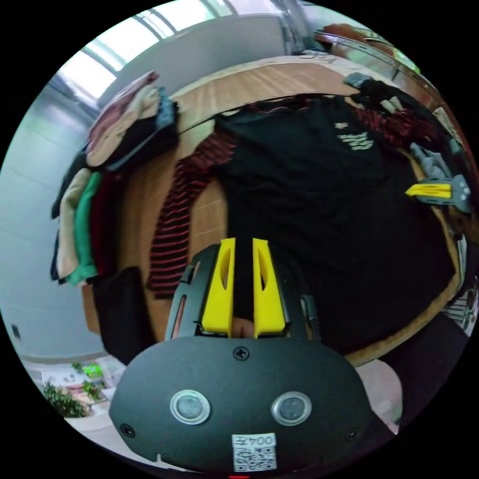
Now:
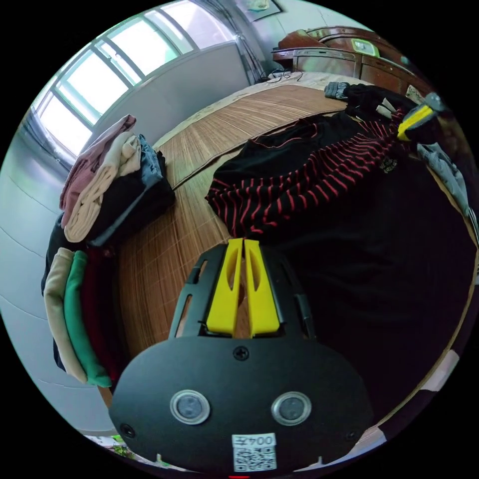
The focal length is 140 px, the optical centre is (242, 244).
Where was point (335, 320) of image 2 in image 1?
[253, 231]
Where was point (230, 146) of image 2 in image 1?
[232, 106]
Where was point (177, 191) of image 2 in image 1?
[182, 135]
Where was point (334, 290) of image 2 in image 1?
[258, 210]
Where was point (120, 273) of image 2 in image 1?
[124, 194]
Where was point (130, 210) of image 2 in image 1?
[143, 145]
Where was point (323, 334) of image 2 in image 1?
[242, 239]
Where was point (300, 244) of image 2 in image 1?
[246, 177]
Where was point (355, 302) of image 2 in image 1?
[273, 224]
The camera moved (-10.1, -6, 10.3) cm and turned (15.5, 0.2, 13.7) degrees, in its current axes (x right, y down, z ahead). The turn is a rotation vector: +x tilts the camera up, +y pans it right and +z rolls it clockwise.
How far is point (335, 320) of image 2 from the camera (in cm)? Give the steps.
Same point in image 1: (253, 231)
Lens distortion: too large to triangulate
Depth by eye ≈ 14.5 cm
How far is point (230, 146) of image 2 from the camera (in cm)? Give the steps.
Same point in image 1: (232, 106)
Lens distortion: too large to triangulate
Depth by eye ≈ 35.7 cm
